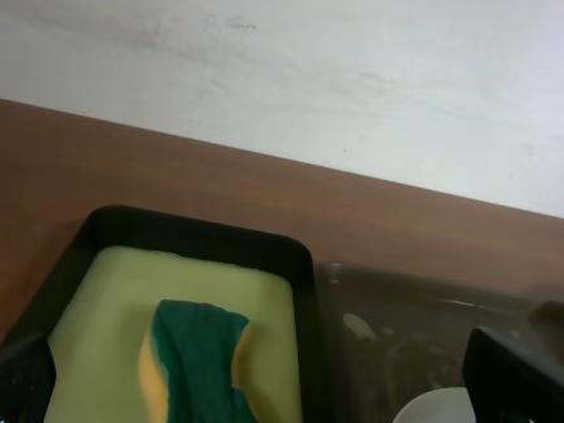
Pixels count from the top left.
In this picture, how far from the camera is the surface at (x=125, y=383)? It's about 25.9 centimetres away.
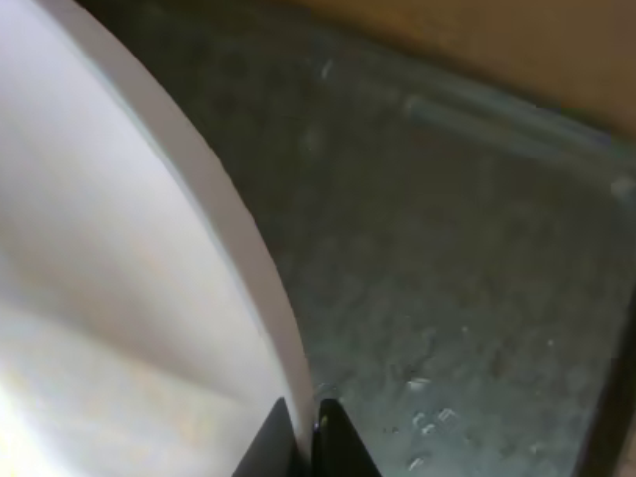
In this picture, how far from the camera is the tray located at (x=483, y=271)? It's about 25.7 centimetres away.
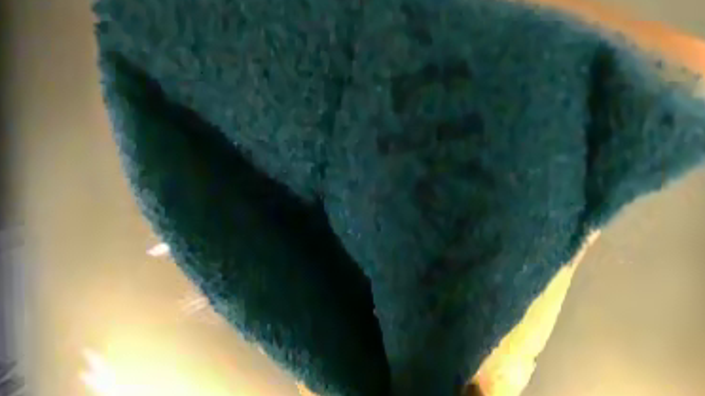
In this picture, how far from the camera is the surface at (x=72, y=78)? It's about 13.1 centimetres away.
